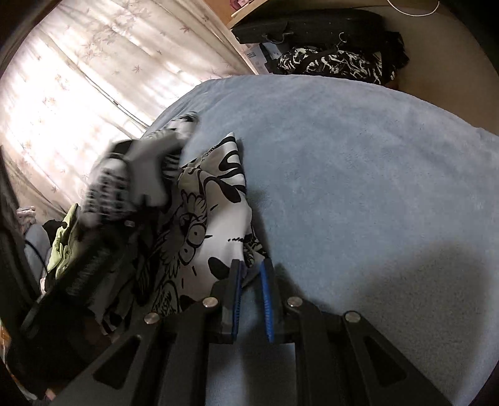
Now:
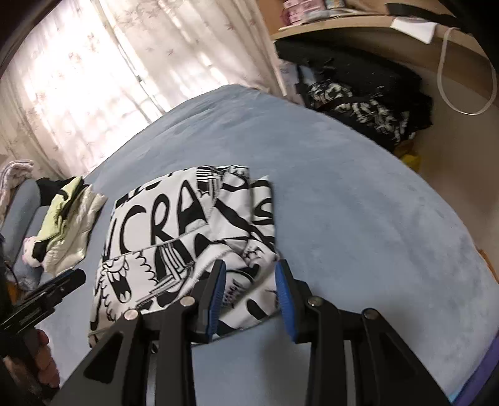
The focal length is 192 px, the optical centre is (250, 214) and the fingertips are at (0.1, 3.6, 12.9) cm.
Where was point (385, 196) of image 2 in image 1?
[367, 109]
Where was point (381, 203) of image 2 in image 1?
[365, 116]
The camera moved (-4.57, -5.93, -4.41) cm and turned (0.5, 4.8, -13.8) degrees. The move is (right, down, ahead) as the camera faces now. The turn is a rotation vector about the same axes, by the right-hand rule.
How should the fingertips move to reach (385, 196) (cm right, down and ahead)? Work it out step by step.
Same point in image 1: (367, 109)
Lens distortion: too large to triangulate
Estimated depth ≈ 21.7 cm
Right of the camera ≈ 18.7 cm
Down from the camera ≈ -2.5 cm
Offset = (right, down, depth) - fingertips = (18.7, -2.5, 21.7) - (0.1, 3.6, 12.9) = (18.6, -6.1, 8.8) cm
Would closing now pinch that exact spot? no
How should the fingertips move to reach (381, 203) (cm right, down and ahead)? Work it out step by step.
Same point in image 1: (365, 116)
Lens distortion: too large to triangulate
Estimated depth ≈ 21.4 cm
Right of the camera ≈ 17.7 cm
Down from the camera ≈ -1.5 cm
Offset = (right, down, depth) - fingertips = (17.7, -1.5, 21.4) - (0.1, 3.6, 12.9) = (17.6, -5.1, 8.5) cm
Would closing now pinch that exact spot? no
